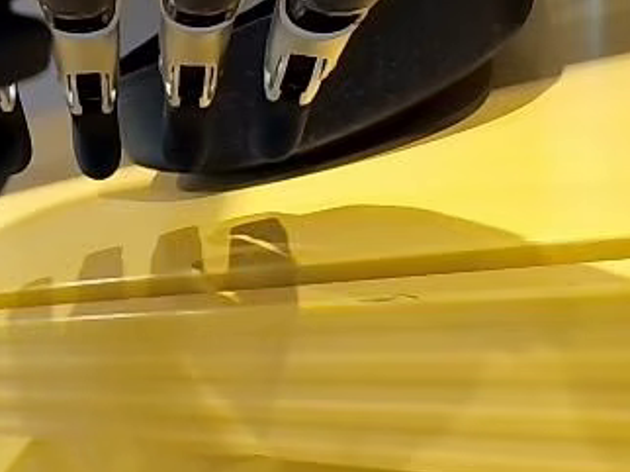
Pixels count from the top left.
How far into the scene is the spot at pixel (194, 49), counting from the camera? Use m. 0.163 m.
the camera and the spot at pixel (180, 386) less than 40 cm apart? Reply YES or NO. YES.
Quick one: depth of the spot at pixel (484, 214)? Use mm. 171 mm.
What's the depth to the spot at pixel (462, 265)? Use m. 0.164 m.
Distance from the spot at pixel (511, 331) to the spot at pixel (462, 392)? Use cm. 2.1 cm.
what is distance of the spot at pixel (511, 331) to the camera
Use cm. 15.5 cm.
